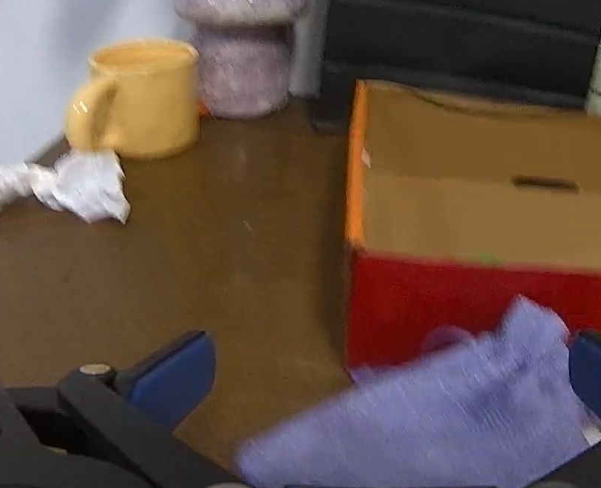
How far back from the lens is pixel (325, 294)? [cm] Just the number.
31.5

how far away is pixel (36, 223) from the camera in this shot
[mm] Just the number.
362

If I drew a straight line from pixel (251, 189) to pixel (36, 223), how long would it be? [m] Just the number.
0.162

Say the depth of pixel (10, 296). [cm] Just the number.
29.8

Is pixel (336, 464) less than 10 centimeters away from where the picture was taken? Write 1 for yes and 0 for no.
0

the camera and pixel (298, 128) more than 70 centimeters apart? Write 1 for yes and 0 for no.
0

